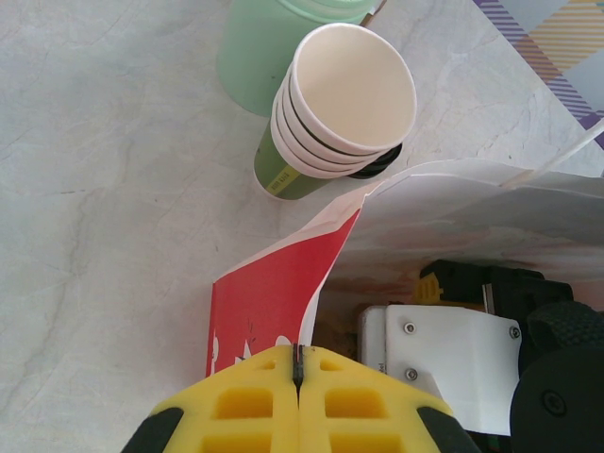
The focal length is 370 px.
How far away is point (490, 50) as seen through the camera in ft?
1.764

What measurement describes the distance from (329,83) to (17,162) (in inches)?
10.11

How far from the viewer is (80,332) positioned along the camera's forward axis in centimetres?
28.4

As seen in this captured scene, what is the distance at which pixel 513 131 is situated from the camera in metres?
0.514

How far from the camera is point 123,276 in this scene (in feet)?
0.996

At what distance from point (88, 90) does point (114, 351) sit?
8.97 inches

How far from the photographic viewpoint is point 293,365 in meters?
0.079

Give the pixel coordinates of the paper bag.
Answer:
[269,301]

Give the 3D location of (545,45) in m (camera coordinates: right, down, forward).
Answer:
(0.406, -0.296, 0.597)

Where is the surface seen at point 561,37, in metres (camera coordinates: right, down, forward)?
(0.416, -0.300, 0.578)

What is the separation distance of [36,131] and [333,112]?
25.3cm

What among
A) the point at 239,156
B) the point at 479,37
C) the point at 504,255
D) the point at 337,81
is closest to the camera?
the point at 504,255

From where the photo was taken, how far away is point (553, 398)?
0.097m

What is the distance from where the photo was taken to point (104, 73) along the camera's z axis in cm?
33.6

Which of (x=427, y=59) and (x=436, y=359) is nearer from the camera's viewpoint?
(x=436, y=359)

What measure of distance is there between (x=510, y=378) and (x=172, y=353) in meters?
0.244

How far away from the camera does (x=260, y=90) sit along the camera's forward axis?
34.4 centimetres

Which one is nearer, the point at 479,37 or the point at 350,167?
the point at 350,167
